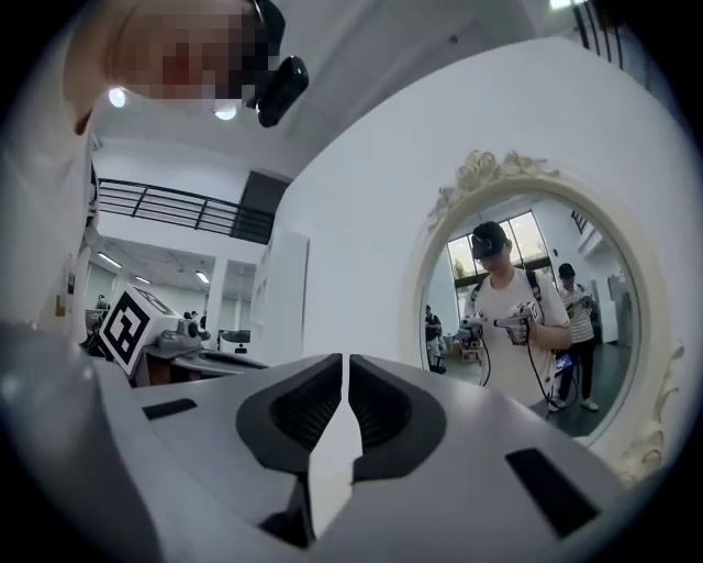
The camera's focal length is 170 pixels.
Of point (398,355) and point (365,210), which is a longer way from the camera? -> point (365,210)
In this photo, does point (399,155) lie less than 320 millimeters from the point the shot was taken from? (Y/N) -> N.
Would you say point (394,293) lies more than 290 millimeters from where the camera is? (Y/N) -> Y.
